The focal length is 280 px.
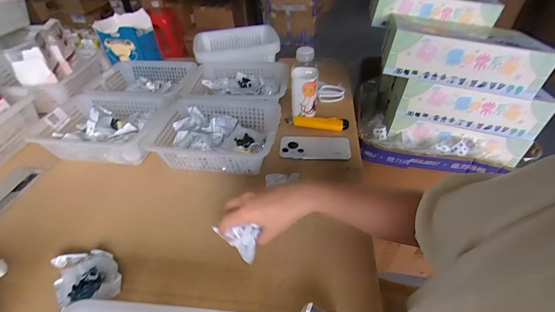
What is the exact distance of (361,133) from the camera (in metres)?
0.779

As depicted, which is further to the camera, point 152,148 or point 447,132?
point 447,132

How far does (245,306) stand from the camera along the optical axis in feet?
1.315

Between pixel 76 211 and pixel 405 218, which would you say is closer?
pixel 405 218

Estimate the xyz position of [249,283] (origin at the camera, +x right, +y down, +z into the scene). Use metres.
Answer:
(-0.043, 0.196, 0.424)

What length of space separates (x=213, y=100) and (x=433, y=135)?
561 mm

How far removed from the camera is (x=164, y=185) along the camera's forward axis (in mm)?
582

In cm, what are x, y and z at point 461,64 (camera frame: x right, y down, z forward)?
(39.6, -19.8, 59.4)

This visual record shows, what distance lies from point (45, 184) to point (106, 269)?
12.04 inches

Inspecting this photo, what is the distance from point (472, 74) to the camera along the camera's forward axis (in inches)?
23.55

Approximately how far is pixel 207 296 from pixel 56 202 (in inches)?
15.60

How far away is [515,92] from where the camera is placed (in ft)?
1.955

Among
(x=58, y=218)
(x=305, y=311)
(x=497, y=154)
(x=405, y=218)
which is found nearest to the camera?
(x=305, y=311)

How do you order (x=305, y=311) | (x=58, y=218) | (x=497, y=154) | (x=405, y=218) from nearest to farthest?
(x=305, y=311) < (x=405, y=218) < (x=58, y=218) < (x=497, y=154)

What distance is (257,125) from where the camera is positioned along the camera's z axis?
2.229 ft

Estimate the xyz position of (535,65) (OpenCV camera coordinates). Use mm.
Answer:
(524, -184, 560)

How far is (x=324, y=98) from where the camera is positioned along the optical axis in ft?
2.698

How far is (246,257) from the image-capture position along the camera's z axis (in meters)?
0.428

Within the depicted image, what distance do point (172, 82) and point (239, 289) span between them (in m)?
0.685

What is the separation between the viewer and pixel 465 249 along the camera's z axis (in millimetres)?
295

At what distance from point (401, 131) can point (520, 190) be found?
49.9 cm

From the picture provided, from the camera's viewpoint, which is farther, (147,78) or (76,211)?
(147,78)

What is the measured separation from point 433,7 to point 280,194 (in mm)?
723
